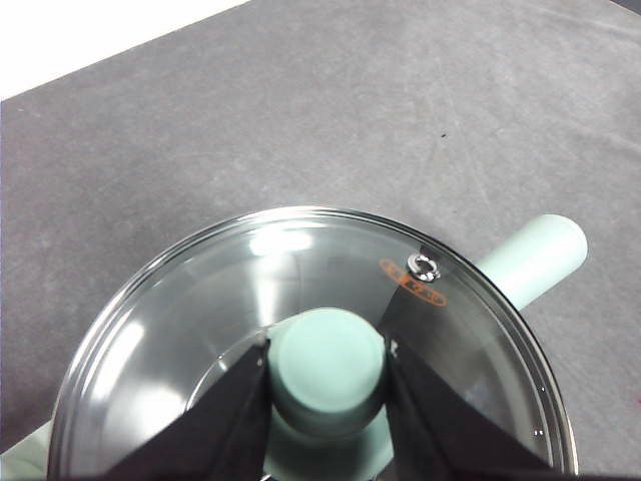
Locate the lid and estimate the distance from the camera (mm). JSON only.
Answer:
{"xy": [300, 301], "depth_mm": 184}

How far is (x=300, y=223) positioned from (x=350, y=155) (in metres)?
0.236

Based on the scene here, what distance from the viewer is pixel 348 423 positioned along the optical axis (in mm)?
101

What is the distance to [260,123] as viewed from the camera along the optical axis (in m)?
0.421

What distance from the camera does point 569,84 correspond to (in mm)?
488

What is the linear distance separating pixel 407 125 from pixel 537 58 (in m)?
0.199

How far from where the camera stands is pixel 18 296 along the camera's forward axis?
310mm

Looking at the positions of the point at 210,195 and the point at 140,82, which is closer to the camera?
the point at 210,195

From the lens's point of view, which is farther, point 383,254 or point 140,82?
point 140,82

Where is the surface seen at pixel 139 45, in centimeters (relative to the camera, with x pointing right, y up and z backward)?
(-19.4, 20.1, -47.1)

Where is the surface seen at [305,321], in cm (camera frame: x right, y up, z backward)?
(-0.5, -2.0, -11.2)

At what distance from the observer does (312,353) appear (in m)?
0.106

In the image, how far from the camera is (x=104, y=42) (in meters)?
0.446

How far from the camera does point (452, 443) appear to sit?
0.242 feet

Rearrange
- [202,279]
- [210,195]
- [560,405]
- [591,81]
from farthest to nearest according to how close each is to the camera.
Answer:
1. [591,81]
2. [210,195]
3. [202,279]
4. [560,405]

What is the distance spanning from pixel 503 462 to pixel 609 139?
0.468m

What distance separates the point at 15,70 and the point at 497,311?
452mm

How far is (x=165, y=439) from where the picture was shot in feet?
0.250
